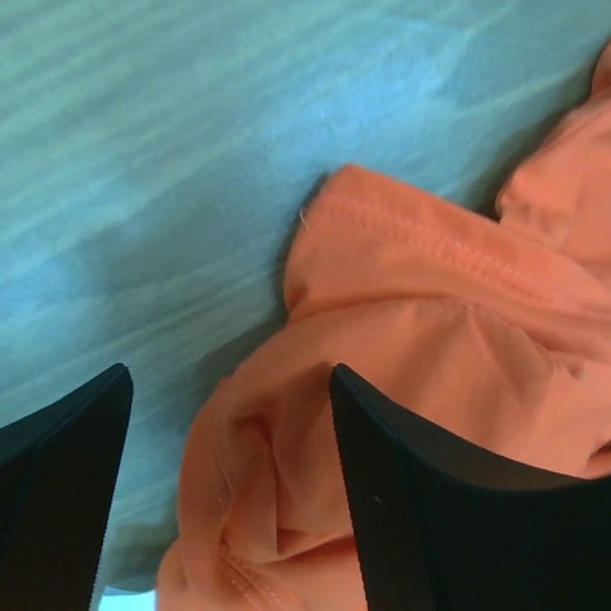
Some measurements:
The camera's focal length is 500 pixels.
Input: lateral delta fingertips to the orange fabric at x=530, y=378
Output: 9.6 cm right
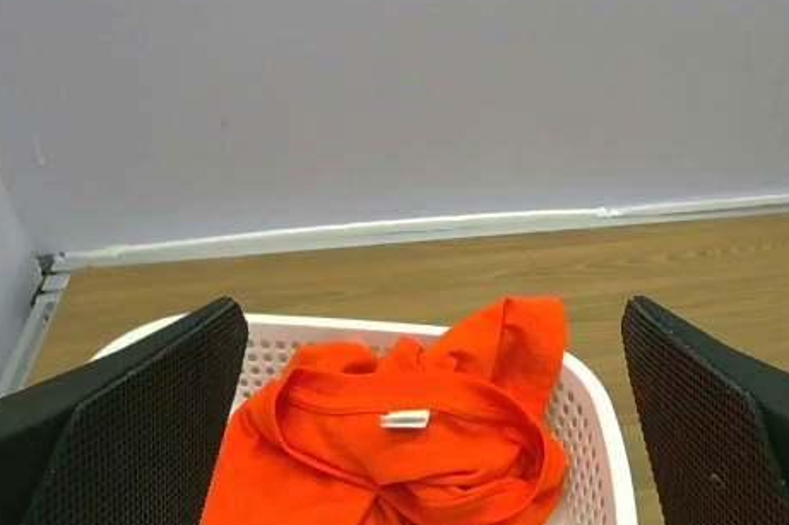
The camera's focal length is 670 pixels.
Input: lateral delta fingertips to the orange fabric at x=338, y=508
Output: 6.7 cm left
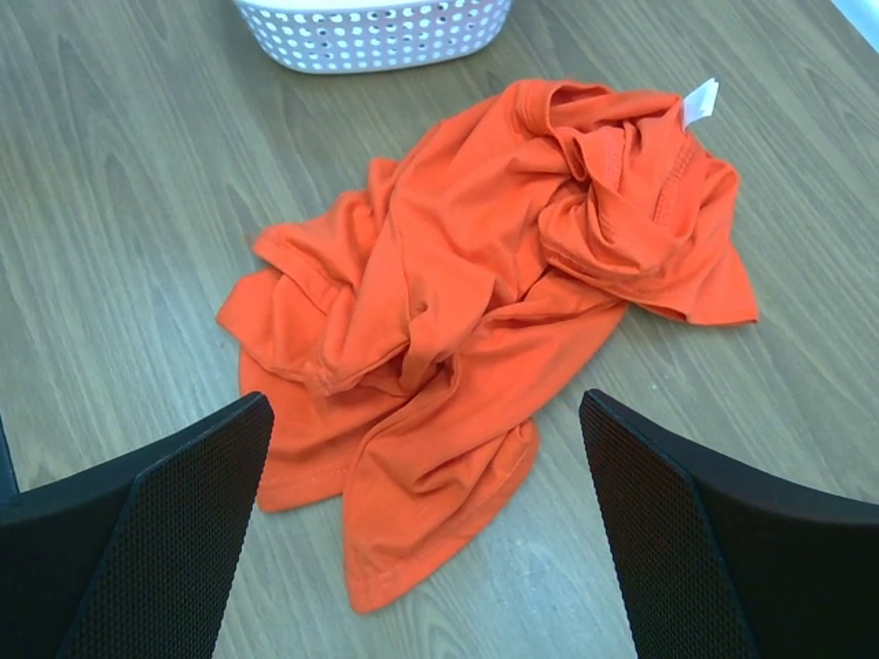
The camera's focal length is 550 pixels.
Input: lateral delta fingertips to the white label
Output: 16.5 cm right
